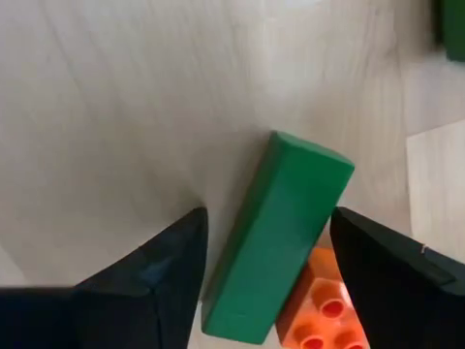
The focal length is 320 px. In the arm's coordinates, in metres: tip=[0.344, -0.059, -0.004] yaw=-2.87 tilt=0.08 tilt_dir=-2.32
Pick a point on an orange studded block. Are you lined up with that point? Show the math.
Orange studded block: pixel (319, 325)
Spot straight below the gripper: (266, 227)
Error right in the picture ≈ 0.016 m
Error up in the picture ≈ -0.031 m
Picture right, in the arm's axes = (cos(yaw), sin(yaw)) = (cos(-2.87), sin(-2.87)) = (-0.963, -0.268)
Picture up, in the arm's axes = (-sin(yaw), cos(yaw)) = (0.268, -0.963)
Move = error right × picture right + error up × picture up = 0.016 × (-0.963, -0.268) + (-0.031) × (0.268, -0.963) = (-0.024, 0.026) m
New position = tip + move = (0.344, -0.059) + (-0.024, 0.026) = (0.320, -0.033) m
Length of the move = √((-0.024)² + 0.026²) = 0.035 m
Lined up (within 0.02 m)? 0.035 ≥ 0.02, so no
